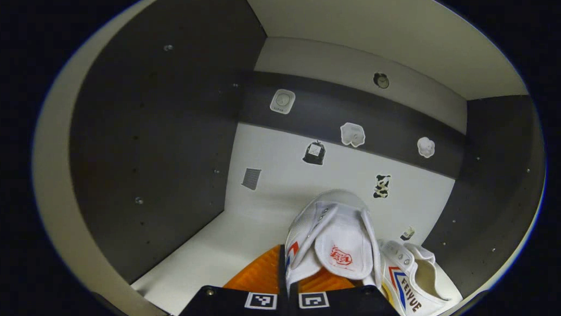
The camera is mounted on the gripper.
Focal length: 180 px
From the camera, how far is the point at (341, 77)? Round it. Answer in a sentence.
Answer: From the viewpoint of this photo, the point at (341, 77) is 24 centimeters away.
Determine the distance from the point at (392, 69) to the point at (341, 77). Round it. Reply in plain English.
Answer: Straight-line distance, the point at (392, 69) to the point at (341, 77): 10 centimeters.
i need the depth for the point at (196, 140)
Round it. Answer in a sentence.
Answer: The camera is separated from the point at (196, 140) by 19 centimeters.
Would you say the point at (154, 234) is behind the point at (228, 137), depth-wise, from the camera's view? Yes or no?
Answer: no
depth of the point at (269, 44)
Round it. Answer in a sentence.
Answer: As far as I can tell, the point at (269, 44) is 25 centimeters from the camera.
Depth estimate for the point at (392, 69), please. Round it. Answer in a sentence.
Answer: In this image, the depth of the point at (392, 69) is roughly 22 centimeters.
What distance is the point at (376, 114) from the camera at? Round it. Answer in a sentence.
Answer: The z-distance from the camera to the point at (376, 114) is 24 centimeters.
